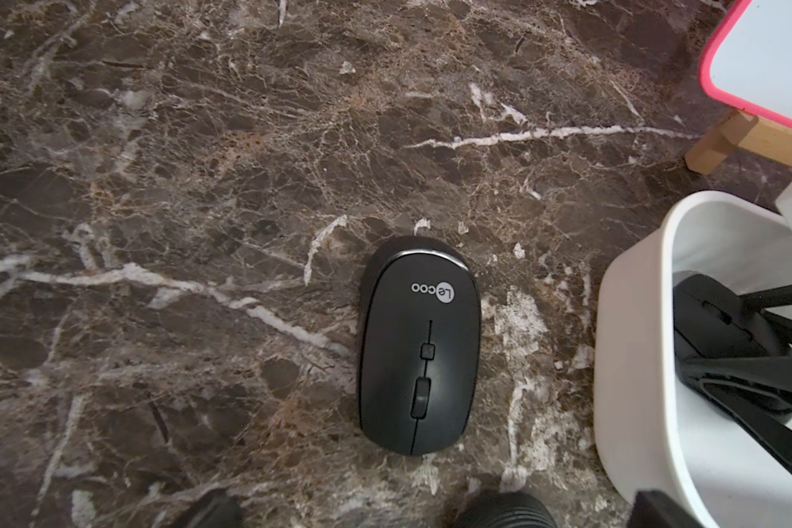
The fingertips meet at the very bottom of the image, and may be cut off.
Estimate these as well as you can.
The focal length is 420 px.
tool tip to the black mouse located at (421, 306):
100 millimetres
